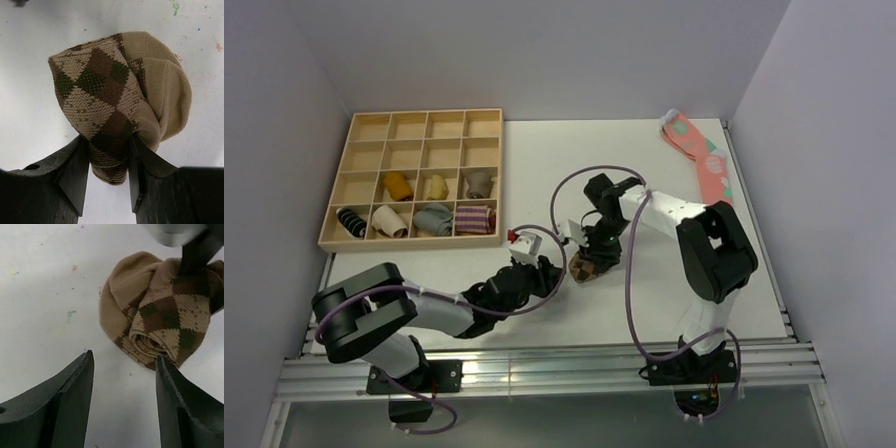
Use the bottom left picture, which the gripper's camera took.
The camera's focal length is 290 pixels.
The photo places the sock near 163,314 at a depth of seven inches.
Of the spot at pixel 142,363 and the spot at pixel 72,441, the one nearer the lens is the spot at pixel 72,441.
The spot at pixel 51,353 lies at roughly eight inches from the camera.
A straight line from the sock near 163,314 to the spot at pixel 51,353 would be three inches long.
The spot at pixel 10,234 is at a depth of nine inches.
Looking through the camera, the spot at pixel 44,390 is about four inches away.
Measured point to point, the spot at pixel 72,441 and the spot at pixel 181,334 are four inches apart.
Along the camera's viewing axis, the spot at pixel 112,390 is eight inches out.
